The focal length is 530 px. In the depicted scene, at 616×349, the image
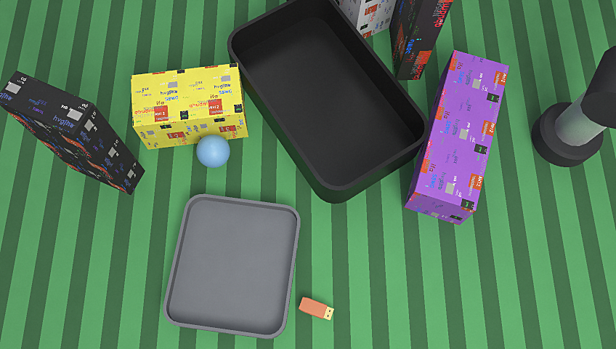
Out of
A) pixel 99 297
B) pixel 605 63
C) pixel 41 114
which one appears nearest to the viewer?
pixel 41 114

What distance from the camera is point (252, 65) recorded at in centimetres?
74.7

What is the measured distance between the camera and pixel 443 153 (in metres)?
0.637

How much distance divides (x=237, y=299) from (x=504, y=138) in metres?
0.410

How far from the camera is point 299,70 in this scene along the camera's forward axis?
2.445ft

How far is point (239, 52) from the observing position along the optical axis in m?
0.748

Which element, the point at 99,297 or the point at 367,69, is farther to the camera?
the point at 367,69

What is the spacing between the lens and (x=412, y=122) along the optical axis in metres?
0.699

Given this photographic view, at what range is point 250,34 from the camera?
2.392 feet

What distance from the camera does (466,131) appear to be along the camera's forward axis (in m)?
0.648

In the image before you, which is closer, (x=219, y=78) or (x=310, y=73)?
(x=219, y=78)

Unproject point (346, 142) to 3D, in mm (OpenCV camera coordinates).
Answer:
(52, -43, 710)

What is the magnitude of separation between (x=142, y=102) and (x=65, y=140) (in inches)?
4.88

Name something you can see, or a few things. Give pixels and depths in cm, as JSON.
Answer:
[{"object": "bin", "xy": [327, 97], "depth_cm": 73.2}, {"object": "box", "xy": [188, 105], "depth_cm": 64.6}, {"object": "tray", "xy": [233, 267], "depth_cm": 65.0}, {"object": "ball", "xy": [213, 150], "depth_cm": 66.0}]

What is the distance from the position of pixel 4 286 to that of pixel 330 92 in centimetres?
47.5

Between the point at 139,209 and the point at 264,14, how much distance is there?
30.6 centimetres

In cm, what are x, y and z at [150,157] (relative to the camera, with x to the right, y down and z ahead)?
(-20.7, -2.2, 70.0)

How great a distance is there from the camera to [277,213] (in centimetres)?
67.4
